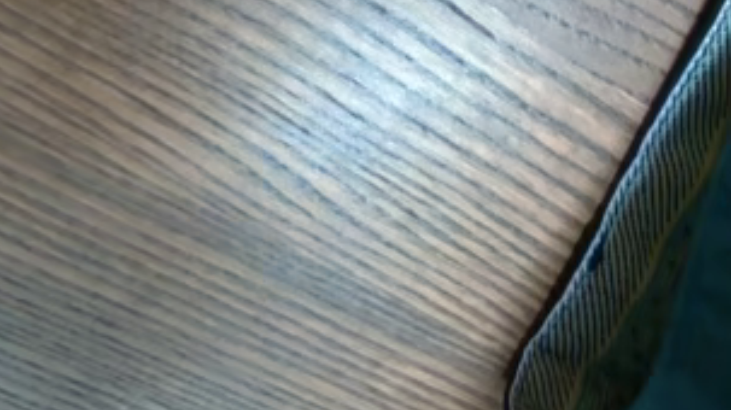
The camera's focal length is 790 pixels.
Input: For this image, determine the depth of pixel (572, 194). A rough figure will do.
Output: Around 20 centimetres.
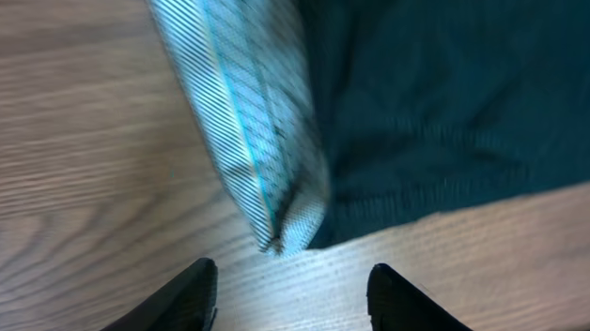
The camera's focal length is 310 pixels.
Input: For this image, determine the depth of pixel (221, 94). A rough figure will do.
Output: Around 15 centimetres.
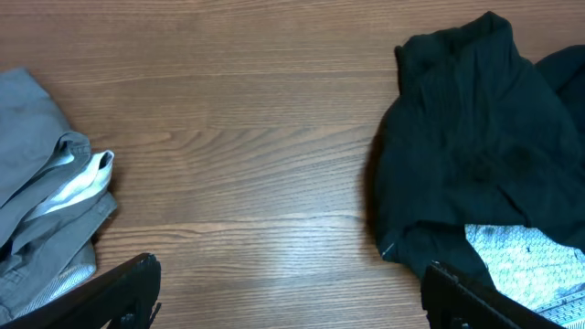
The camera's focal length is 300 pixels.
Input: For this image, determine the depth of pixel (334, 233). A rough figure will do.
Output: Around 37 centimetres.
